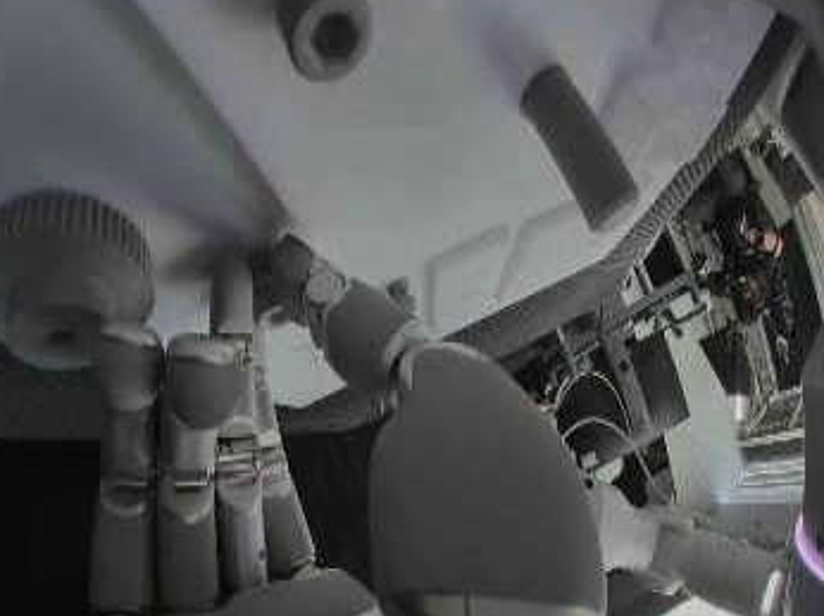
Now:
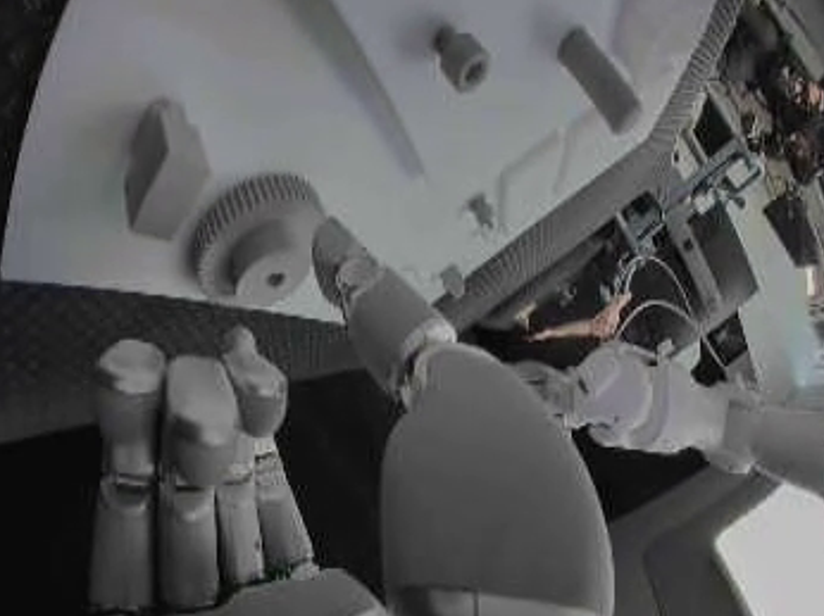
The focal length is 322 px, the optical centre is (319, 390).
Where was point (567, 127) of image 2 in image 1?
[521, 224]
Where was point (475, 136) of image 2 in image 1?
[387, 198]
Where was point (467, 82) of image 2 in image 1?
[320, 54]
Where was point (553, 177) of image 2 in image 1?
[497, 278]
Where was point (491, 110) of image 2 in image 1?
[413, 163]
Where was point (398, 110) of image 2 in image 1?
[227, 120]
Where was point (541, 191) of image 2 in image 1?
[481, 291]
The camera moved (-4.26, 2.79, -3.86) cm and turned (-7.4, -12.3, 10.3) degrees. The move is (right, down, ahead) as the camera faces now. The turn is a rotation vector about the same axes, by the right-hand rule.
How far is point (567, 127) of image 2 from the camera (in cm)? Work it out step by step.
Match in image 1: (521, 224)
Lens distortion: too large to triangulate
Estimated depth ≈ 14.7 cm
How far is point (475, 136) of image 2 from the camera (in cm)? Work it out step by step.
Match in image 1: (387, 198)
Lens distortion: too large to triangulate
Estimated depth ≈ 12.7 cm
